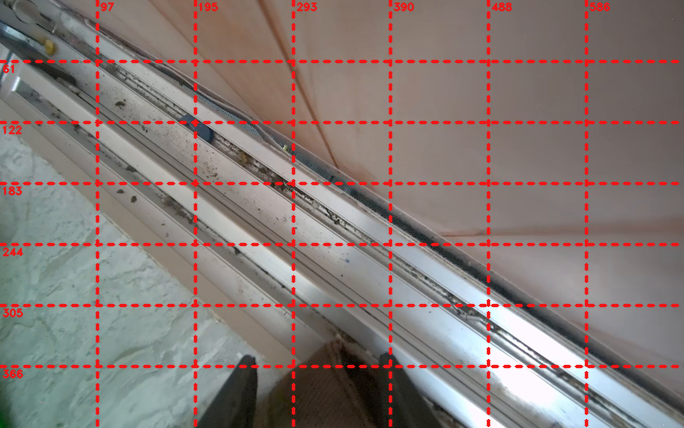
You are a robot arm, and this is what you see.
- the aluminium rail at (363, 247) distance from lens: 16 centimeters
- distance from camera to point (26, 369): 12 centimeters
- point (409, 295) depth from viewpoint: 15 centimeters
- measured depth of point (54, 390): 12 centimeters
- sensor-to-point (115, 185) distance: 14 centimeters
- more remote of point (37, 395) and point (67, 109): point (67, 109)
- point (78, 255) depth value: 12 centimeters
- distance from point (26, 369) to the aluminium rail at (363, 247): 19 centimeters
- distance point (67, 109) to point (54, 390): 15 centimeters
